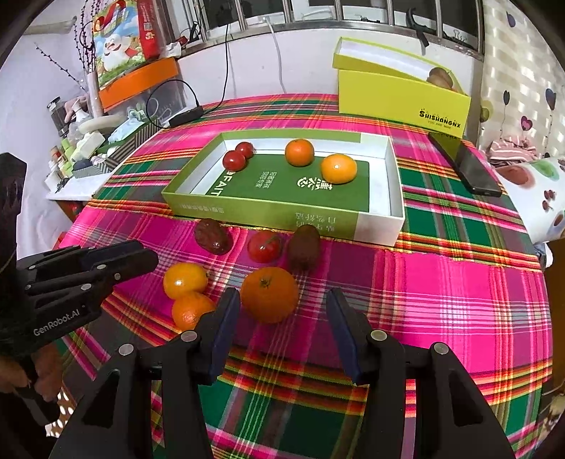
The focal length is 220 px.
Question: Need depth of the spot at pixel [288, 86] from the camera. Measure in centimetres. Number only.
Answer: 56.6

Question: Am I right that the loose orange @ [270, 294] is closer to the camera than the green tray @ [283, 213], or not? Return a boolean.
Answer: true

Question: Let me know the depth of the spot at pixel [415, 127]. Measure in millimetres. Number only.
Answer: 342

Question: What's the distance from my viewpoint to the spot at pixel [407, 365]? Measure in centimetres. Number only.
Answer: 6.1

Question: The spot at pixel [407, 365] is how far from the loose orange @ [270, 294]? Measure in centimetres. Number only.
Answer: 9.3

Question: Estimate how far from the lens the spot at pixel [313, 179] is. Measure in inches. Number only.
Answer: 9.8

